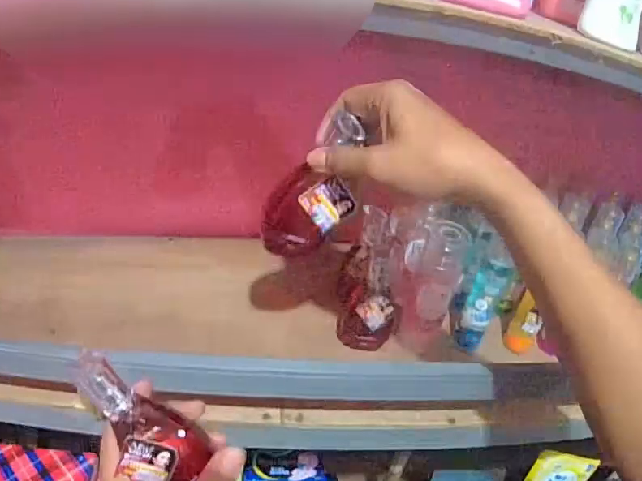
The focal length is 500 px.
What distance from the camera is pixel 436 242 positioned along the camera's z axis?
1.565 feet

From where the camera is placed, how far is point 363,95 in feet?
1.139

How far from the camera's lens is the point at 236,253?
0.616m

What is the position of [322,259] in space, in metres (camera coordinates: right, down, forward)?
(0.002, 0.024, 0.639)

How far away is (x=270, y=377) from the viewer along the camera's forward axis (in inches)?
15.28

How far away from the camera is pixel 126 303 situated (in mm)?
531

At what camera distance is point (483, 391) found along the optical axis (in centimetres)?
40.6

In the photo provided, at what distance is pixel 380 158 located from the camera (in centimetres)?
31.3

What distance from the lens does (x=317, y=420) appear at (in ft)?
1.424

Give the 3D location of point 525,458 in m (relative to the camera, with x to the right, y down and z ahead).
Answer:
(0.354, 0.353, 0.730)

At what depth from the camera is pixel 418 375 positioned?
1.313ft
